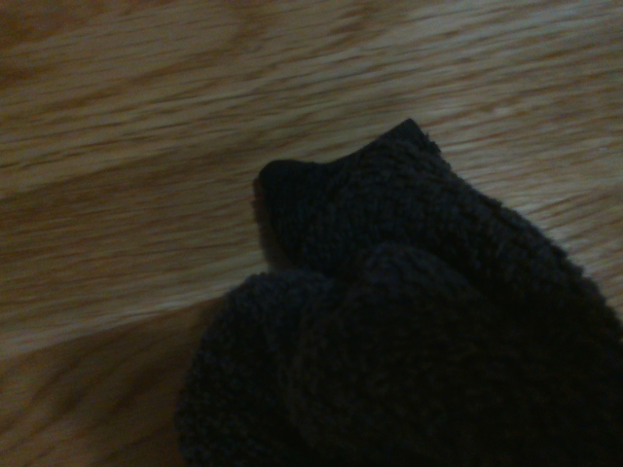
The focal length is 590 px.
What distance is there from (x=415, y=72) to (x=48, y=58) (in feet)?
0.409

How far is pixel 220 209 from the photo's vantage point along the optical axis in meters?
0.193

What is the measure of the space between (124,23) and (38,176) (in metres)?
0.060

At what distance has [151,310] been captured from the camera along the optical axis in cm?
18.9

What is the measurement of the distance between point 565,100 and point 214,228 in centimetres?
12.2

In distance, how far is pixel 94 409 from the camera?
0.607 ft

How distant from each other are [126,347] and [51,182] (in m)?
0.060

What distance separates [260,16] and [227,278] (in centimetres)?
9.1

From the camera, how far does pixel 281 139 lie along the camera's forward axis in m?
0.196

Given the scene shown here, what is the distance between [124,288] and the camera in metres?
0.190

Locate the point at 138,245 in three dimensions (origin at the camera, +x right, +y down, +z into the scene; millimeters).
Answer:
(-56, 6, 192)

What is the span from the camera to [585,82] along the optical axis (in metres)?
0.195

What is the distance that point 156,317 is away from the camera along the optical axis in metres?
0.188

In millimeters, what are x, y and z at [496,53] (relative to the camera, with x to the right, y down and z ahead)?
(61, -58, 198)

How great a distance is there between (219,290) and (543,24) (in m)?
0.139

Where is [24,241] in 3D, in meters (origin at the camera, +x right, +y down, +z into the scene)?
(-0.094, 0.005, 0.194)

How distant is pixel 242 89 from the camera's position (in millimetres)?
199

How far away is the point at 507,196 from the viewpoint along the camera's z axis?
7.49 inches
